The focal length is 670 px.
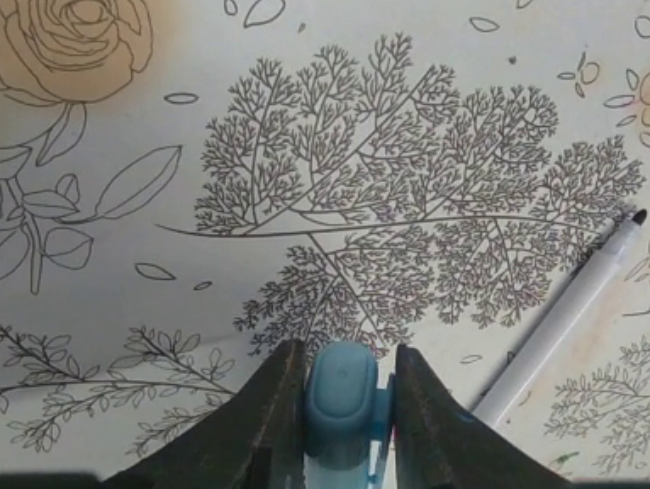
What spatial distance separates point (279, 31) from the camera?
12.8 cm

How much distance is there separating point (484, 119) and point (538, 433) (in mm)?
127

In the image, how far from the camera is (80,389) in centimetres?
14.7

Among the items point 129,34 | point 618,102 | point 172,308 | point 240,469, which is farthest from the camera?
point 618,102

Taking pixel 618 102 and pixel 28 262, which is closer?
pixel 28 262

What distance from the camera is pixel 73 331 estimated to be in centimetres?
14.0

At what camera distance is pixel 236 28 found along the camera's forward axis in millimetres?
124

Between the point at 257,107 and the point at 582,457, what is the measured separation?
0.197 m

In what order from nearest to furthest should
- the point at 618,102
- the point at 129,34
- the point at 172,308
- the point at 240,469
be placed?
the point at 240,469, the point at 129,34, the point at 172,308, the point at 618,102

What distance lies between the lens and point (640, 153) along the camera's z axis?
18.2cm

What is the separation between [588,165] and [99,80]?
12.4 cm

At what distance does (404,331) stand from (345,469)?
52mm

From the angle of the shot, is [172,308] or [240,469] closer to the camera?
[240,469]

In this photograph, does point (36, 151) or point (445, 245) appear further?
point (445, 245)

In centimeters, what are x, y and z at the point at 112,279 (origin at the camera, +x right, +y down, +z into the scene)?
(-4.3, 0.7, 13.8)

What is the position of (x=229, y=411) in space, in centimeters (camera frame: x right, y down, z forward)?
(-1.4, 2.5, 10.1)

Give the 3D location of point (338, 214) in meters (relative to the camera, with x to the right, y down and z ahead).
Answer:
(0.003, -0.007, 0.152)

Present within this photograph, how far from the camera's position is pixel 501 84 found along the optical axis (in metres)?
0.153

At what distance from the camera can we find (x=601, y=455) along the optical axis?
0.257 meters

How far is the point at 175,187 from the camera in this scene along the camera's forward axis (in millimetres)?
134

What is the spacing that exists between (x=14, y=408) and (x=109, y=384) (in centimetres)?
2.0

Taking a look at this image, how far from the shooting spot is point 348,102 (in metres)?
0.140
